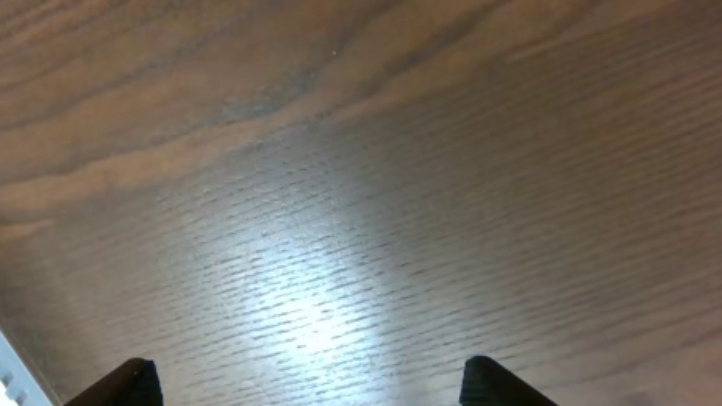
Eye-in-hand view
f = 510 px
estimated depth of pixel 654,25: 21 cm
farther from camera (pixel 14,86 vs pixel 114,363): pixel 114,363
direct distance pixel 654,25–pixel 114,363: 29 cm
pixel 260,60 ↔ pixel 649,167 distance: 17 cm
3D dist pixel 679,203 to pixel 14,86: 29 cm
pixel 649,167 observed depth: 23 cm
